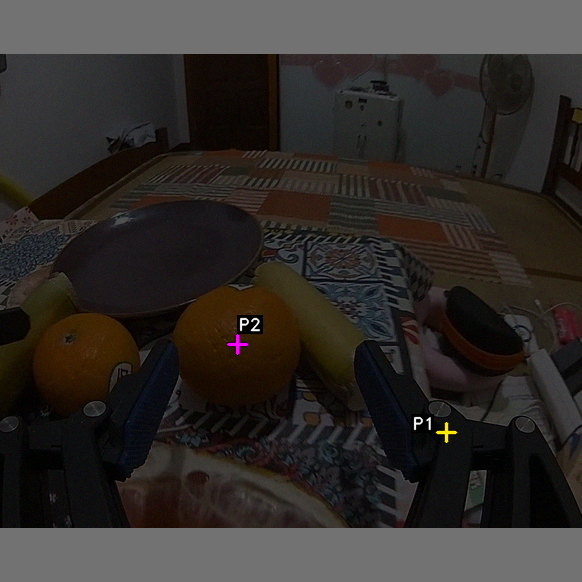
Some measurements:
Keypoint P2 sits 0.14 m from the camera.
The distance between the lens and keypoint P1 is 0.07 m.
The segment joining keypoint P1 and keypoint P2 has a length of 0.09 m.
